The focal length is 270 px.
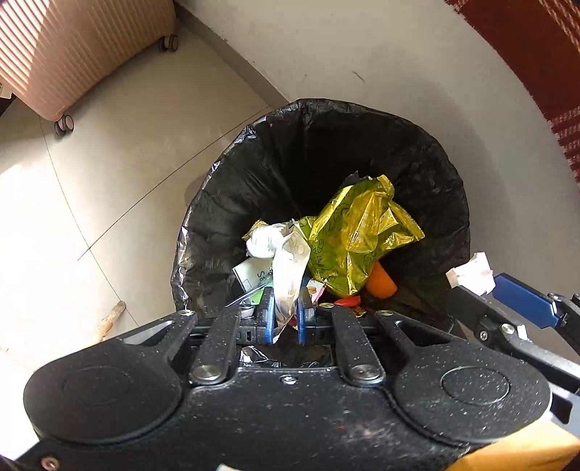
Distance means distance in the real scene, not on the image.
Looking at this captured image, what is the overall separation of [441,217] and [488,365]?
271mm

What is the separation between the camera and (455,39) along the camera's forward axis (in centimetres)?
20.0

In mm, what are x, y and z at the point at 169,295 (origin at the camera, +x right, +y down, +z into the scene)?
(-291, 163, 606)

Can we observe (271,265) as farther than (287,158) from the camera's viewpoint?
Yes

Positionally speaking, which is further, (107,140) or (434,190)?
(107,140)

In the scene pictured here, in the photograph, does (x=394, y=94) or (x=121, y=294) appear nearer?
(x=394, y=94)

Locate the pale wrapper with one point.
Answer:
(288, 279)

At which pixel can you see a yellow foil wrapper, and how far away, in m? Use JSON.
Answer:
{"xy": [355, 232], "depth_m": 0.343}

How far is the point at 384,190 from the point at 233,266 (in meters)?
0.21

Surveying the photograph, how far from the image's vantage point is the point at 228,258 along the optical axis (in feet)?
1.00

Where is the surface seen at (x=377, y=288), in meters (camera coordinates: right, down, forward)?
(0.119, 0.081, 0.344)

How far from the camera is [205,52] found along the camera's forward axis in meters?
0.67

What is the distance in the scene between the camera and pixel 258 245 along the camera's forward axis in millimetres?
305

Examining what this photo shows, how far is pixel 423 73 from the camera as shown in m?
0.27

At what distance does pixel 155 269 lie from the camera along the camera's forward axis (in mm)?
604

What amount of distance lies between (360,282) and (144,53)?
0.90 metres

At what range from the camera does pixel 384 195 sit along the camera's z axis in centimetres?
33.3

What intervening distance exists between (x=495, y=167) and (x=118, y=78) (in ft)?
3.15

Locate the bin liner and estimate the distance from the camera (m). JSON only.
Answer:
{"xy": [225, 203], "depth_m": 0.258}

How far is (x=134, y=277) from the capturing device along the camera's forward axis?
59.3cm
